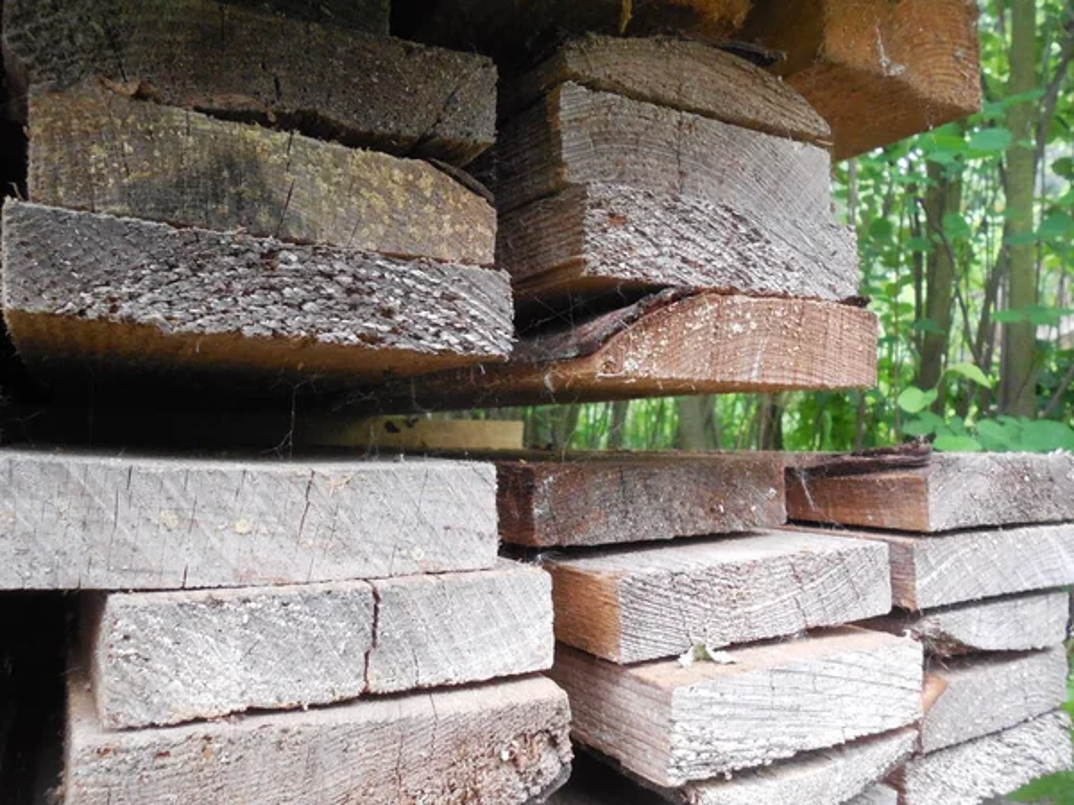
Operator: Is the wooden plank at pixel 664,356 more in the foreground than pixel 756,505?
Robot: yep
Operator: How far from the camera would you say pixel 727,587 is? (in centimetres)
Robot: 53.4 cm
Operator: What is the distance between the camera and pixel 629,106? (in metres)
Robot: 0.544 m
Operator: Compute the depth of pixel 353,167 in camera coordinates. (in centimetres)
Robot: 47.1 cm
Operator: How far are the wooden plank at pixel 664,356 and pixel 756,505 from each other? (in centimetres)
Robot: 11.2 cm
